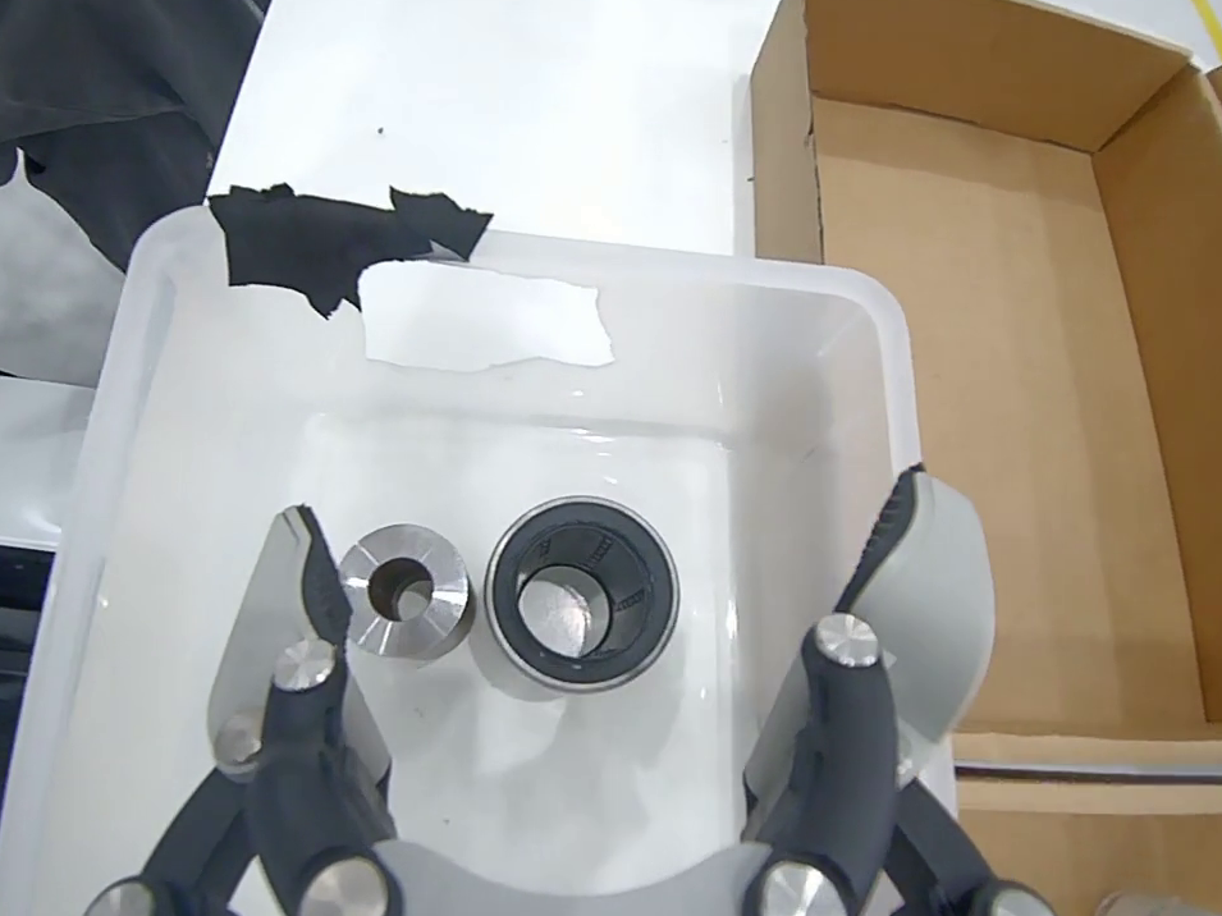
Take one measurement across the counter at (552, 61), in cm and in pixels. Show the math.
Real size: about 24.3 cm
Edges: (265, 22), (742, 88)
Size in pixels = sqrt((742 - 265)^2 + (88 - 22)^2) = 482 px
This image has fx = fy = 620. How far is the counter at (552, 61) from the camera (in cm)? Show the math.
Depth = focal length * real size / size in pixels = 620 * 24.3 / 482 = 31.3 cm
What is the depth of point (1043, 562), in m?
0.25
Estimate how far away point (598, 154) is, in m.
0.29
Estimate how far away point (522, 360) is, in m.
0.20
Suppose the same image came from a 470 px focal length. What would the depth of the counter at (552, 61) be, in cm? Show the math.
Depth = focal length * real size / size in pixels = 470 * 24.3 / 482 = 23.7 cm
